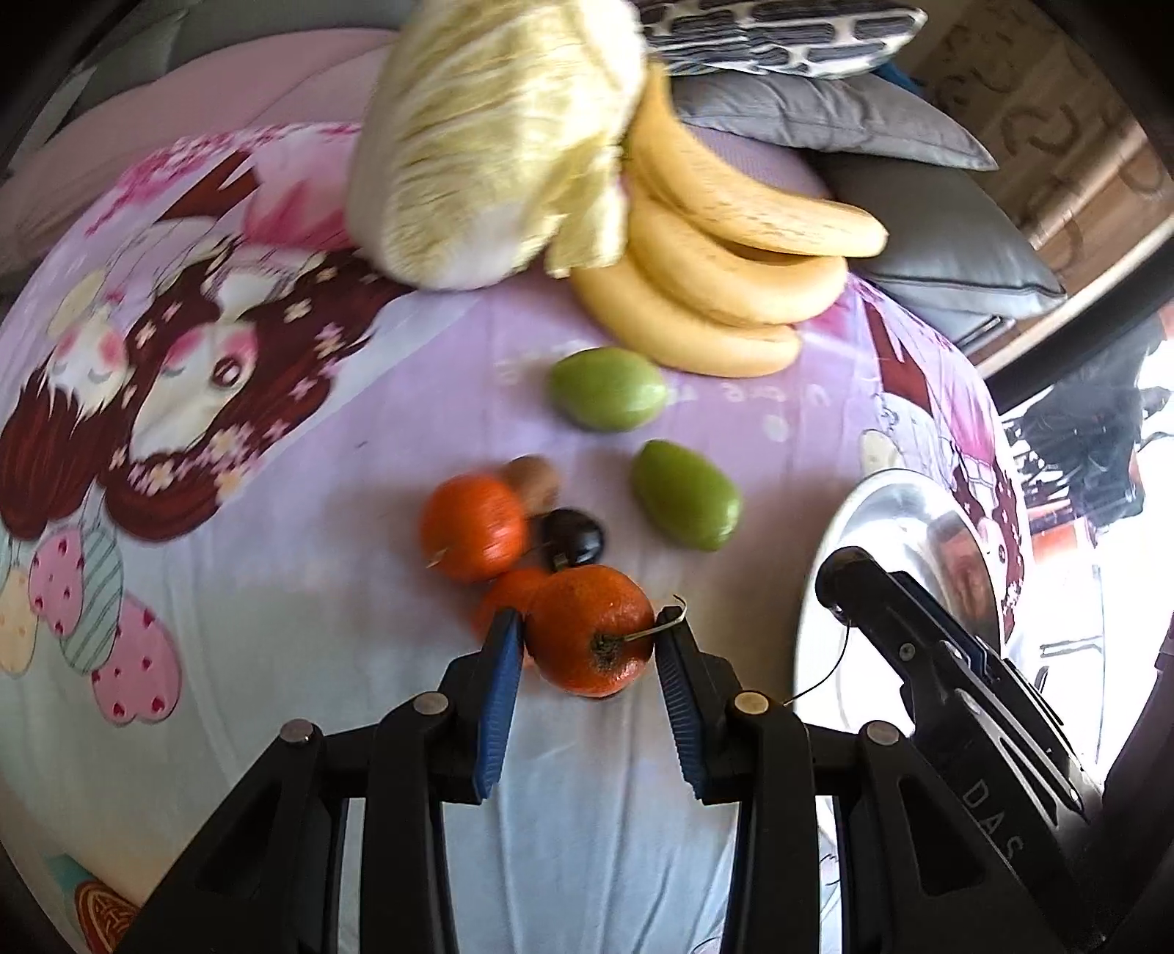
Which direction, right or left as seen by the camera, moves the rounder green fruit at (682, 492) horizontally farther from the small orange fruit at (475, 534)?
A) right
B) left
A
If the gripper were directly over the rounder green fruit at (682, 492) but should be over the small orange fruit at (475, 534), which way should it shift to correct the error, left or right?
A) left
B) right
A
